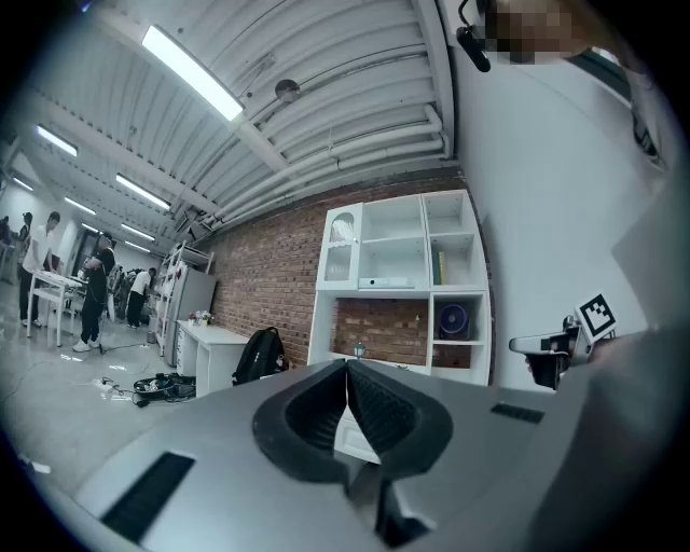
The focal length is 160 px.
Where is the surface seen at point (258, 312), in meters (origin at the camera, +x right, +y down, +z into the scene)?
(-1.023, 0.413, 1.792)

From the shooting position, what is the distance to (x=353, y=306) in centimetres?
129.4

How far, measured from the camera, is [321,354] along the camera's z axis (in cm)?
110.9

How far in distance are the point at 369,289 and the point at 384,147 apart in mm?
1350

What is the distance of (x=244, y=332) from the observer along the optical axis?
1815mm

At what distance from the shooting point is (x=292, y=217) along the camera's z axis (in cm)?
201.1

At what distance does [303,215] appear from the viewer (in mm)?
1920

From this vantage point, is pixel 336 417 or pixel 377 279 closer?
pixel 336 417

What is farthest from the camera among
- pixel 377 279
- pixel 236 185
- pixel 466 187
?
pixel 236 185

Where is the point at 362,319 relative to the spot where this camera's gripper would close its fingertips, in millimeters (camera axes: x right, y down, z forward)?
(134, 272, 1119)

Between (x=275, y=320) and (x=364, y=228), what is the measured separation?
50.92 inches

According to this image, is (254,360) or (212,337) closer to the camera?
(254,360)

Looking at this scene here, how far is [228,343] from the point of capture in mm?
1280

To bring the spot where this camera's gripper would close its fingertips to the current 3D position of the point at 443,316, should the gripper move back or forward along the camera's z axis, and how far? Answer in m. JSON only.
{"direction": "forward", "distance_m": 0.676}

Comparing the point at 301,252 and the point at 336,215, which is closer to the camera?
the point at 336,215

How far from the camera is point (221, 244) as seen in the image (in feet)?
9.56

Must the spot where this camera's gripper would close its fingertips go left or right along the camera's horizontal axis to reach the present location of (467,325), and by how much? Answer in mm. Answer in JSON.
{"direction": "right", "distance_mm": 605}

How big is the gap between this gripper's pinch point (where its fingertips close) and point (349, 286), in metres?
0.88

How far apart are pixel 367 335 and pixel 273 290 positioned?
1.18 m

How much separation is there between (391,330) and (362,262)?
1.739ft

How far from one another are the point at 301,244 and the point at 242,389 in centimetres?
181.5

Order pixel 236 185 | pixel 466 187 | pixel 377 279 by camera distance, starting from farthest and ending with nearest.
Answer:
pixel 236 185
pixel 466 187
pixel 377 279

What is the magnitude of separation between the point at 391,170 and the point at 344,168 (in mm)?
500

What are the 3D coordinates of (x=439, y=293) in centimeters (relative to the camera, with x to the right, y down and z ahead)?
(48.6, 8.4, 76.7)

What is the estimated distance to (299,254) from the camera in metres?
1.74

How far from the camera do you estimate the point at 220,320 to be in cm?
216.0

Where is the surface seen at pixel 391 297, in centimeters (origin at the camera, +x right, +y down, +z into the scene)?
(31.6, 13.1, 105.8)
